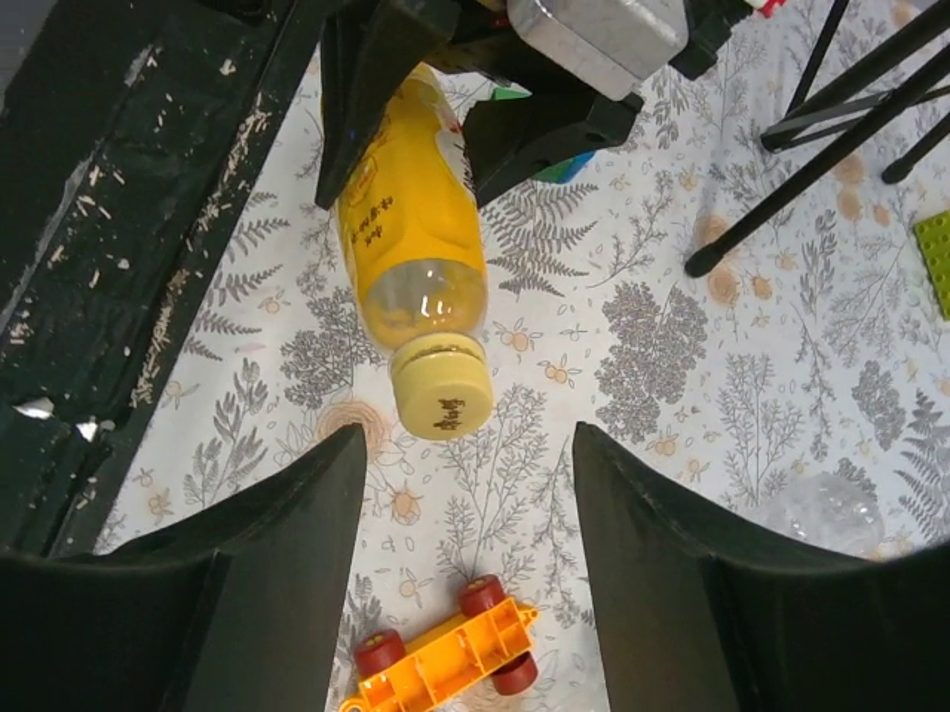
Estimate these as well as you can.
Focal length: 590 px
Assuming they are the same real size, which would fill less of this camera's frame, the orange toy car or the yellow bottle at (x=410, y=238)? the orange toy car
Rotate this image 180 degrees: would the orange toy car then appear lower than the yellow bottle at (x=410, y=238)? no
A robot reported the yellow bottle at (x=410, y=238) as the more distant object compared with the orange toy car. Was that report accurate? no
